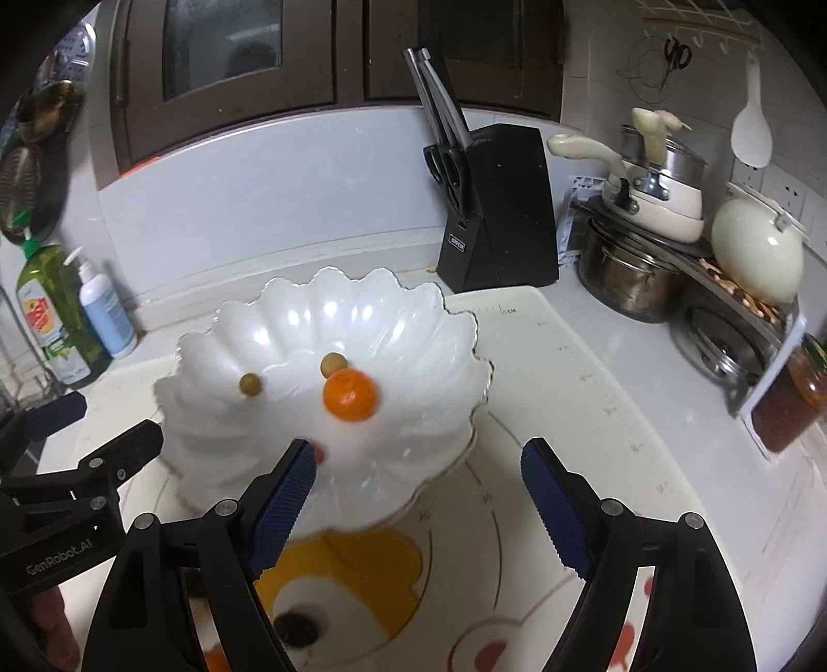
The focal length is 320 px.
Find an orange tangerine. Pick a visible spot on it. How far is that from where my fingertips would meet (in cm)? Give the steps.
Where the fingertips would meet: pixel (420, 443), depth: about 12.9 cm
Orange tangerine: pixel (350, 396), depth: about 24.6 cm
Ahead = object depth - fingertip depth = 24.6 - 12.9 = 11.7 cm
Right of the fingertips: about -5.4 cm
Down from the fingertips: about -0.4 cm
Straight-line distance = sqrt(ahead^2 + right^2 + down^2) = sqrt(11.7^2 + (-5.4)^2 + (-0.4)^2) = 12.9 cm
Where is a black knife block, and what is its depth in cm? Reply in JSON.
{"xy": [496, 207], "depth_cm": 33.6}
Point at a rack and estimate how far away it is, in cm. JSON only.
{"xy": [669, 254], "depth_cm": 29.5}
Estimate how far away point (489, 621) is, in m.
0.150
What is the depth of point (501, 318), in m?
0.389
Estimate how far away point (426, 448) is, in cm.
22.9
